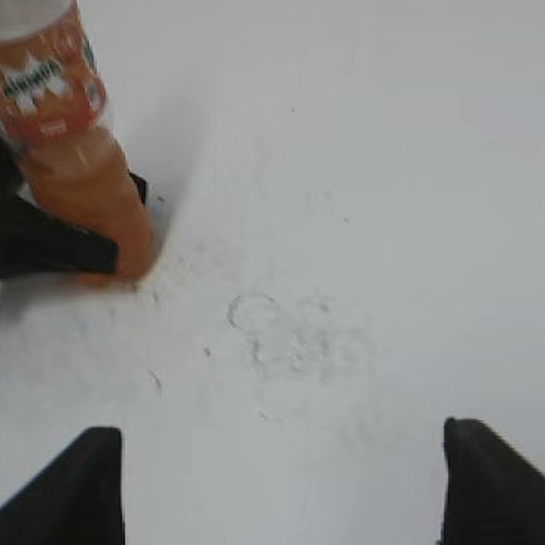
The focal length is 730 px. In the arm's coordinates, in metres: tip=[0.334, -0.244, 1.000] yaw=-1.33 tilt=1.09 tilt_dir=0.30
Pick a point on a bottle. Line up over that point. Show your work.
Bottle: pixel (27, 51)
Going straight down, the gripper lands: below the image
Gap right in the image ≈ -0.122 m
Gap up in the image ≈ 0.259 m
Image right, in the arm's axes = (cos(yaw), sin(yaw)) = (cos(-1.33), sin(-1.33)) = (0.238, -0.971)
Image up, in the arm's axes = (-sin(yaw), cos(yaw)) = (0.971, 0.238)
Move = gap right * image right + gap up * image up = -0.122 * (0.238, -0.971) + 0.259 * (0.971, 0.238) = (0.222, 0.180) m
Target = tip + move = (0.334, -0.244) + (0.222, 0.180) = (0.556, -0.064) m
Length of the move = sqrt(0.222^2 + 0.180^2) = 0.286 m
Already lined up (within 0.02 m)? 0.286 >= 0.02, so no
